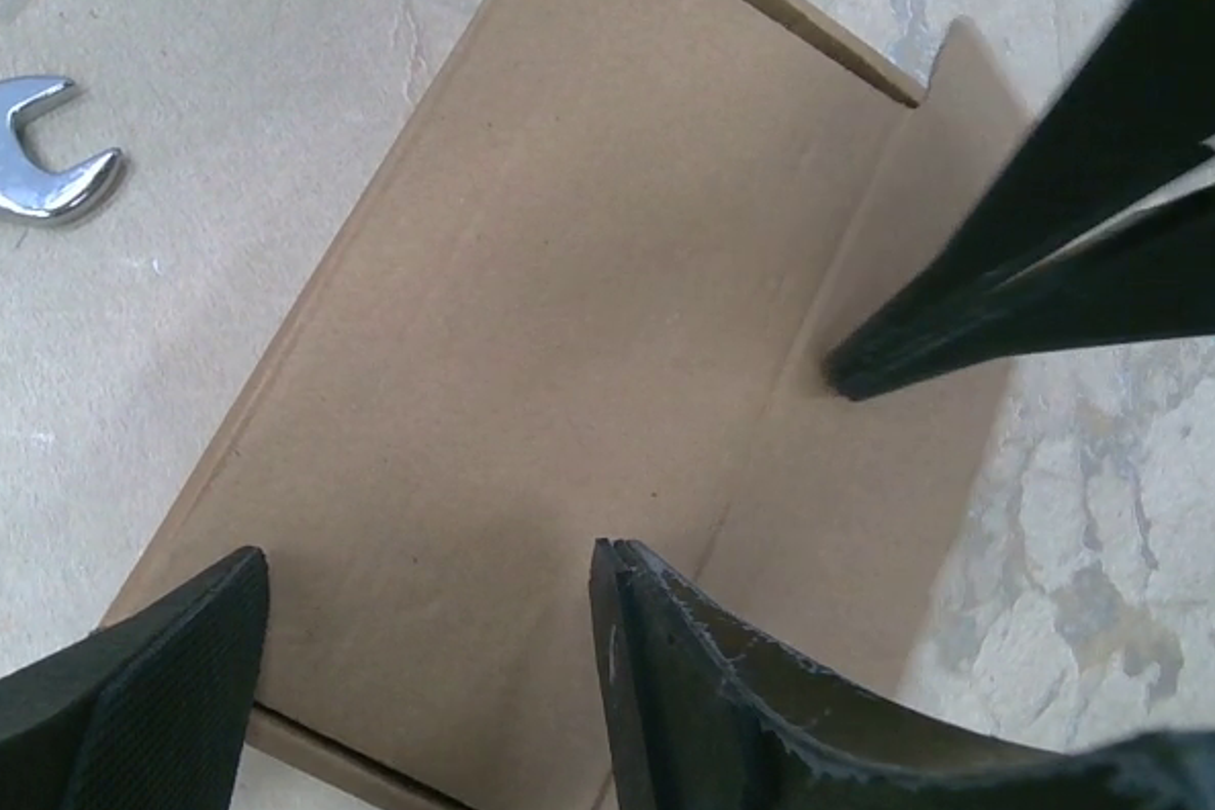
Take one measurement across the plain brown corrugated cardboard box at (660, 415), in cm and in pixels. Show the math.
True size: about 14.5 cm
Endpoints: (348, 225), (932, 581)
Apparent size = sqrt((932 - 348)^2 + (581 - 225)^2) = 684 px
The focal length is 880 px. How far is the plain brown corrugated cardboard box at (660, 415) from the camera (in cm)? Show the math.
Depth = focal length * true size / apparent size = 880 * 14.5 / 684 = 18.7 cm
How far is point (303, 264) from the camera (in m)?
0.209
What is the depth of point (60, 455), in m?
0.192
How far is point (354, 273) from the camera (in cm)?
16.5
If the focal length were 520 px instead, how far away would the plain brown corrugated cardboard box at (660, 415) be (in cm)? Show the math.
Depth = focal length * true size / apparent size = 520 * 14.5 / 684 = 11.0 cm
